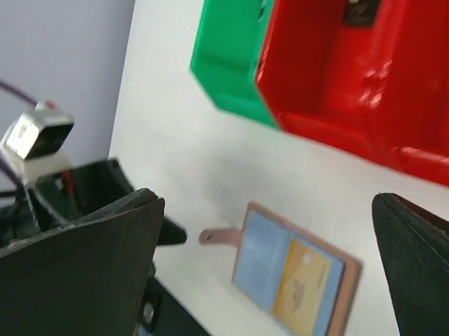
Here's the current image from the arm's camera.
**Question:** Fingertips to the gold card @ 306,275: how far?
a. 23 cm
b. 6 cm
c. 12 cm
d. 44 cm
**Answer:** a

